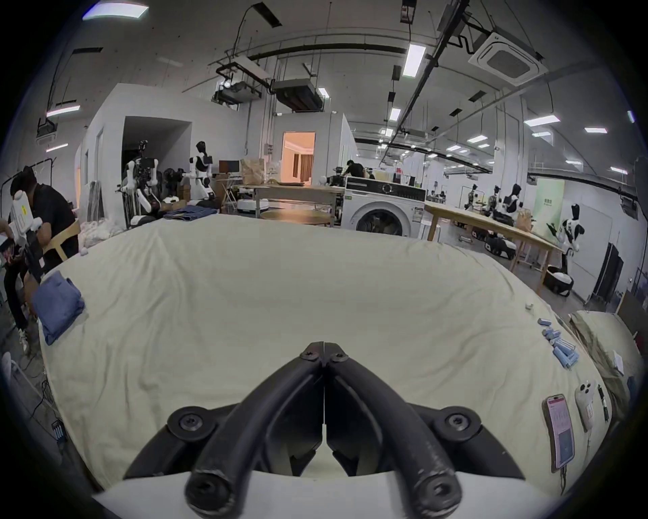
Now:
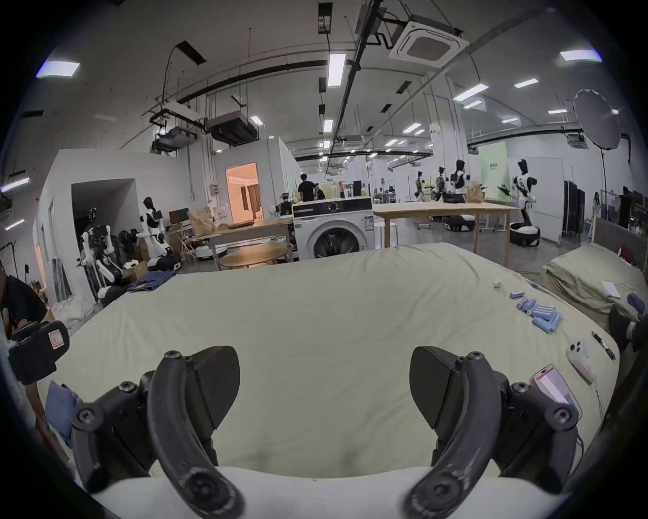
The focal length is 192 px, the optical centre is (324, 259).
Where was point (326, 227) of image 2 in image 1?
[374, 207]
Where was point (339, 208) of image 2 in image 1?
[392, 192]
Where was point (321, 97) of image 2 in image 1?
[393, 85]
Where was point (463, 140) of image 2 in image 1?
[525, 167]
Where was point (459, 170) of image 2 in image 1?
[514, 195]
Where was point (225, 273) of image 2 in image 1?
[265, 222]
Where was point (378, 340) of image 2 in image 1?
[411, 314]
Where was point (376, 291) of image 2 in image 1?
[415, 272]
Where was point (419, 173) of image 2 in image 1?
[474, 187]
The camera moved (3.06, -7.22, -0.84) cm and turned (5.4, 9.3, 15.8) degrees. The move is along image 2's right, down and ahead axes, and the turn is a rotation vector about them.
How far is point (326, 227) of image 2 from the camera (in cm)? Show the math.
Same point in image 1: (374, 207)
Lens distortion: small
Without the rotation = (374, 207) rotated by (-5.4, -9.3, -15.8) degrees = (329, 220)
Parallax in y = 220 - 227 = -7 px, too small to triangulate
Estimated depth: about 135.5 cm
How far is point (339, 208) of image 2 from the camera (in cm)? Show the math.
Same point in image 1: (392, 192)
Lens distortion: small
Without the rotation = (392, 192) rotated by (-5.4, -9.3, -15.8) degrees = (341, 203)
Parallax in y = 203 - 208 = -5 px, too small to triangulate
Estimated depth: about 131.3 cm
